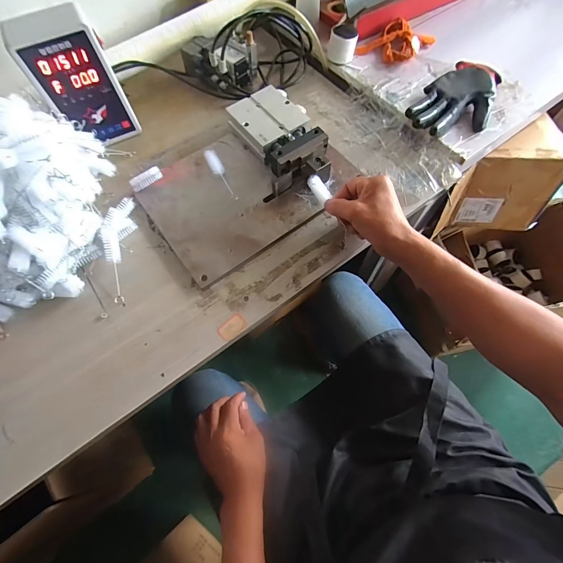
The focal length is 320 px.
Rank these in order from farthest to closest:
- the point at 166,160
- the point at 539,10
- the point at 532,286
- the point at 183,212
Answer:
the point at 532,286, the point at 539,10, the point at 166,160, the point at 183,212

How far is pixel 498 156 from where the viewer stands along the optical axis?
690 mm

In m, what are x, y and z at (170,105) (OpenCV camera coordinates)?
(-0.216, -0.341, 0.614)

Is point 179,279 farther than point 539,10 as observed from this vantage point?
No

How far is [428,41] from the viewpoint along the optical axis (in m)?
0.644

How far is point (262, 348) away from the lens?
3.556 feet

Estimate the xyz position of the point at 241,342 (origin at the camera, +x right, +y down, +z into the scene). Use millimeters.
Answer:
(-136, 208, 1084)

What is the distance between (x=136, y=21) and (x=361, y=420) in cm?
85.6

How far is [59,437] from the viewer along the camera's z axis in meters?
0.380

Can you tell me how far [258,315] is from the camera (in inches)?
17.10

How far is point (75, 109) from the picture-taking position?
504mm

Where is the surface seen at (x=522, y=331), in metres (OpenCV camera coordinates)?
(0.259, 0.053, 0.340)

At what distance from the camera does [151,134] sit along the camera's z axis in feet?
1.926

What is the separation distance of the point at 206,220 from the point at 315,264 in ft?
0.590

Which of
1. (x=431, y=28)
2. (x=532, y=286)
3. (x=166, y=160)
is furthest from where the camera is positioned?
(x=532, y=286)

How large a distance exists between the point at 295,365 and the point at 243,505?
649 millimetres

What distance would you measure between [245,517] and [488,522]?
0.281 metres

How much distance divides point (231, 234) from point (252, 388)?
27.37 inches

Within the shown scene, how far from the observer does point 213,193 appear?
50.4 centimetres

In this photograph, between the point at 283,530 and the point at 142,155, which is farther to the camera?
the point at 142,155

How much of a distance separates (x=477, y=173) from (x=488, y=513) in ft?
2.271

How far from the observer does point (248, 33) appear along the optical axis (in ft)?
1.853
